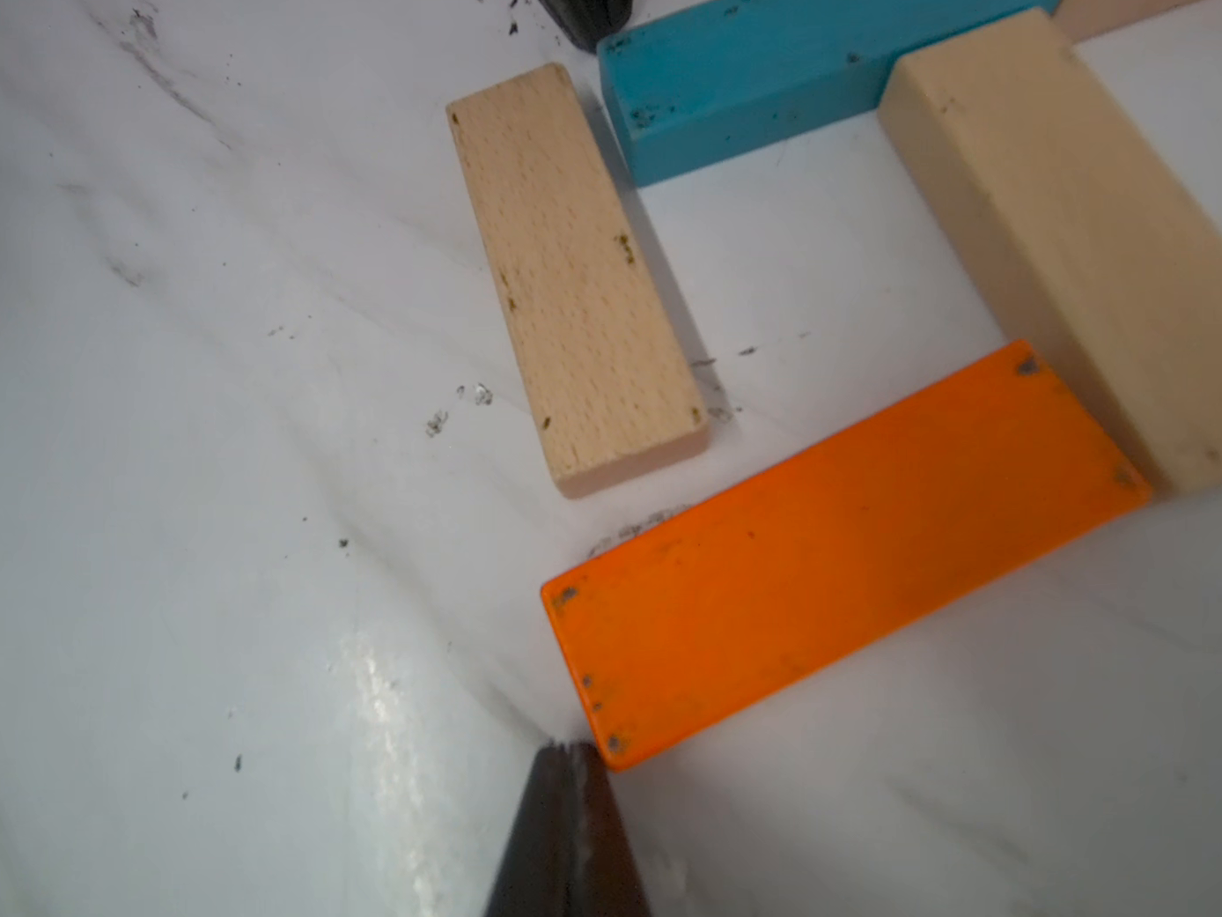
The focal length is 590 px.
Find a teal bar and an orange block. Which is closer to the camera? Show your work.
Teal bar: at (772, 60), depth ≈ 12.2 cm
Orange block: at (983, 471), depth ≈ 9.0 cm
Comparison: 9.0 < 12.2
Closer: orange block
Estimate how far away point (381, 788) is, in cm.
10.3
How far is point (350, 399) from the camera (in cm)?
12.9
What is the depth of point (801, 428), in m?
0.11
